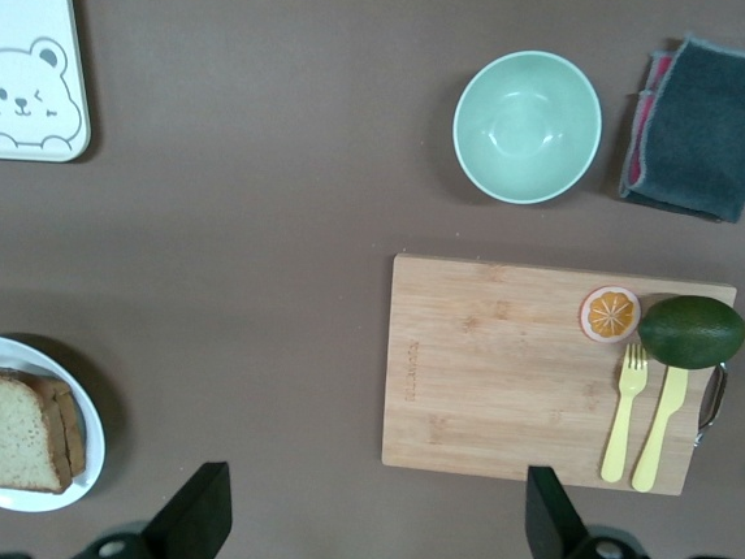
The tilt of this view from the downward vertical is 17°.
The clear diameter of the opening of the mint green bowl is 11.3 cm.
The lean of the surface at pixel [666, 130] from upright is 83°.
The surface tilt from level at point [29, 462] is 2°.
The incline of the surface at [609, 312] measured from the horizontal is 1°.
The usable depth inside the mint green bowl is 4.3 cm.
